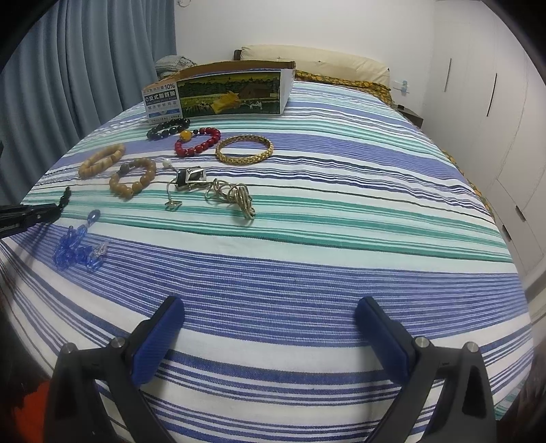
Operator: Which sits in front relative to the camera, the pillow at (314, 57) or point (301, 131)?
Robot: Point (301, 131) is nearer the lens.
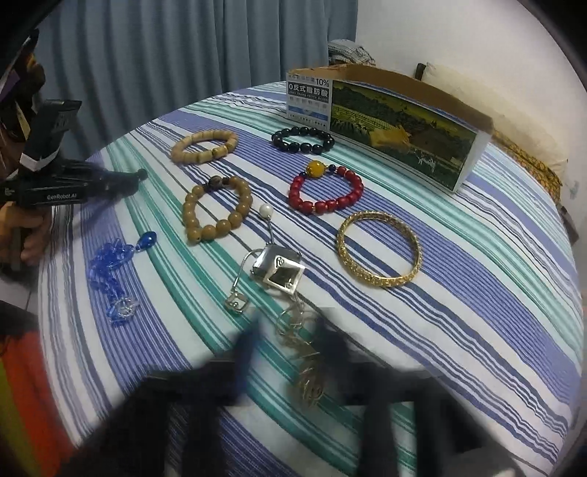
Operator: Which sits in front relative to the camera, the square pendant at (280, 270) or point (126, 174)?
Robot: The square pendant at (280, 270) is nearer the lens.
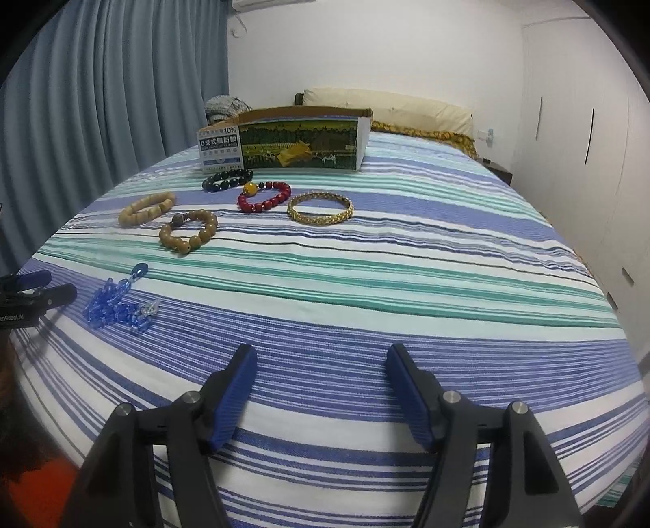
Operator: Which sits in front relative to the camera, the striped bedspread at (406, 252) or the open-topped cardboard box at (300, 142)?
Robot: The striped bedspread is nearer the lens.
